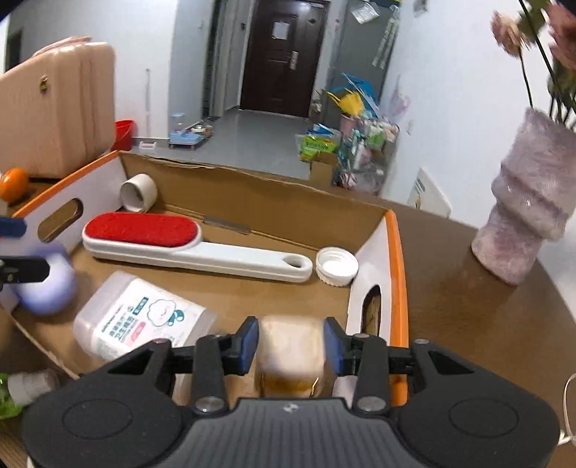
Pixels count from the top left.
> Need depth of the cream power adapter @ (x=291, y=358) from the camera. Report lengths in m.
0.133 m
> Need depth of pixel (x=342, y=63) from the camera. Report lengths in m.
2.299 m
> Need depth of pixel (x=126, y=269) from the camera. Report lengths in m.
0.226 m
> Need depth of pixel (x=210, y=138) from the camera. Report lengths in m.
2.906 m
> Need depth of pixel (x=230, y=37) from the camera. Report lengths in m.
3.116 m
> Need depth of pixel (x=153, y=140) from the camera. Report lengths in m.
2.507 m
